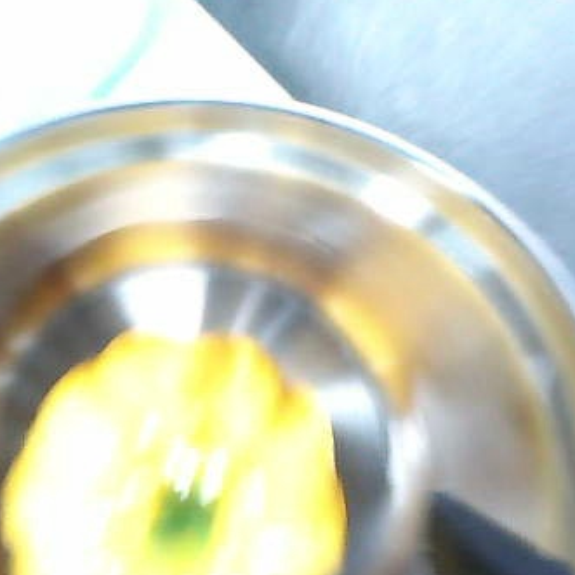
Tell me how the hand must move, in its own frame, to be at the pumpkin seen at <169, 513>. 0.3 cm to the left, 2.4 cm down and 3.8 cm forward
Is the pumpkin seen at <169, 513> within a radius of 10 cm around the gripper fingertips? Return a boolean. True
